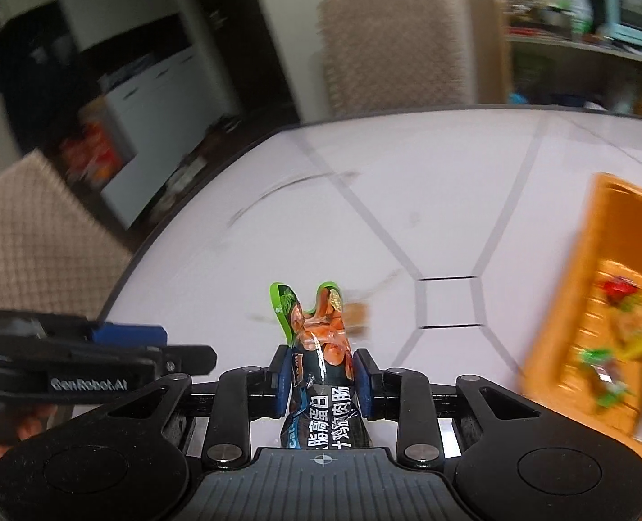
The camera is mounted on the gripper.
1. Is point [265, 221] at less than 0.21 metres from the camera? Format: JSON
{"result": false}
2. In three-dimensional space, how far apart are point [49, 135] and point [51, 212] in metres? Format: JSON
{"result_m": 1.41}
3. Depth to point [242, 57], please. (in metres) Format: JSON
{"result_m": 2.53}
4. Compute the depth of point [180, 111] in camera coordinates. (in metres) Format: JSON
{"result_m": 2.28}
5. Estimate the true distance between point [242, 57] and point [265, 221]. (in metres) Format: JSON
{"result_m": 2.87}
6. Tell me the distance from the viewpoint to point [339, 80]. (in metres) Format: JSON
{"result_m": 0.99}
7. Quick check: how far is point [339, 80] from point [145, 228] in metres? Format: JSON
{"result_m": 1.55}
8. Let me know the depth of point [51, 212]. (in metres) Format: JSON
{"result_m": 0.65}
